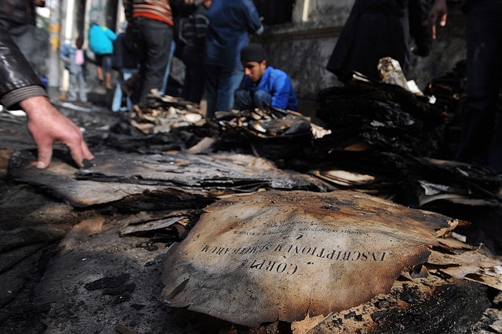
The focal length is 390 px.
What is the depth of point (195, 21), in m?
3.84
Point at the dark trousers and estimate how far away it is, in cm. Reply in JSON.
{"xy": [151, 55], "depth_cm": 380.6}
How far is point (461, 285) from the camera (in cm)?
125.3
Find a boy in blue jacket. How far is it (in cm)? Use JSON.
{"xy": [263, 83], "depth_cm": 323.8}
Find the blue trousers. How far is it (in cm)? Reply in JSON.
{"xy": [221, 87], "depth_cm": 363.2}
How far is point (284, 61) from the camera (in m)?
4.75
